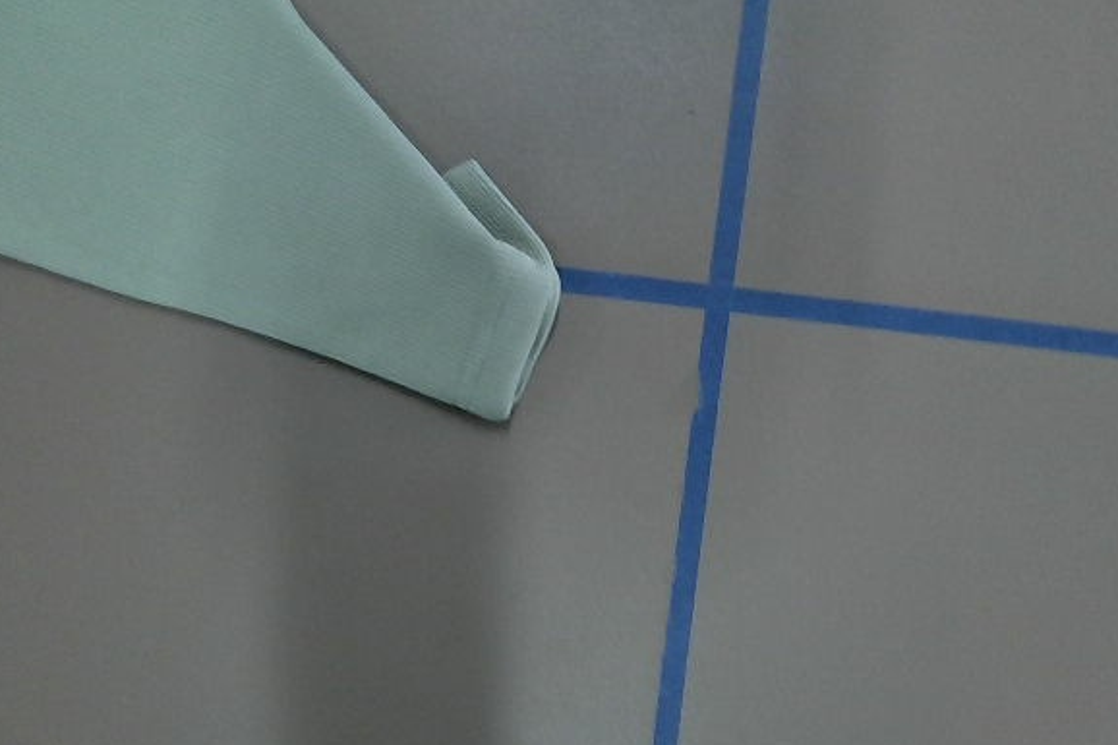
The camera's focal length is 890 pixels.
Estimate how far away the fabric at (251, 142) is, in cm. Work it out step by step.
Real size ≈ 12.6 cm
Edges: (194, 313), (295, 14)
Size in pixels = √((295 - 194)² + (313 - 14)²) = 316 px
Depth = focal length · real size / size in pixels = 890 · 12.6 / 316 = 35.5 cm
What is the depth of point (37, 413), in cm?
37.1
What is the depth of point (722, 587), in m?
0.369
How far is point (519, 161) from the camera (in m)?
0.365
